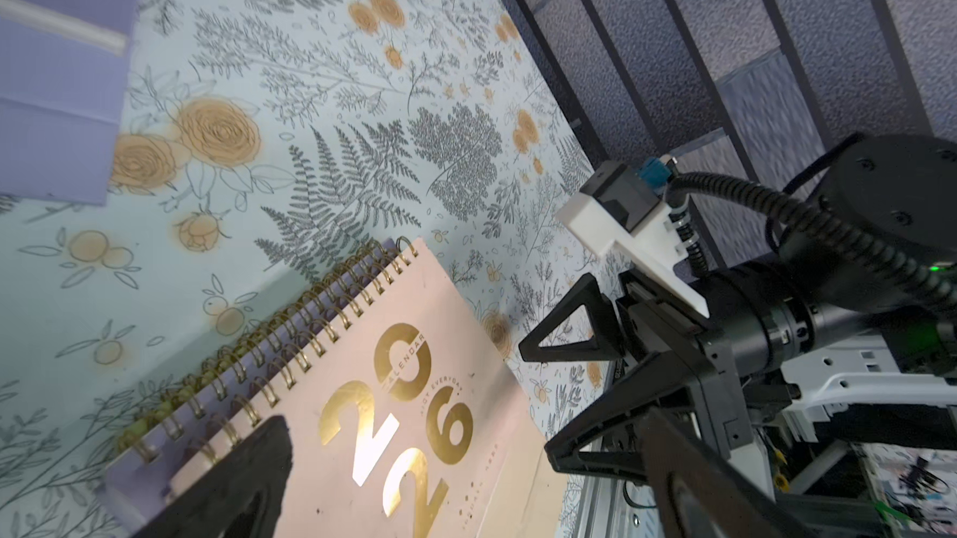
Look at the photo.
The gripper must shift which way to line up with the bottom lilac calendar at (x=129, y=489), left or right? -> left
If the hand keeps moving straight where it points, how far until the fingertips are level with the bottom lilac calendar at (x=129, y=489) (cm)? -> 0.7 cm
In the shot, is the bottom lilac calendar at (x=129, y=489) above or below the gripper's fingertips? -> below
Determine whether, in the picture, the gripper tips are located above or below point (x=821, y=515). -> above
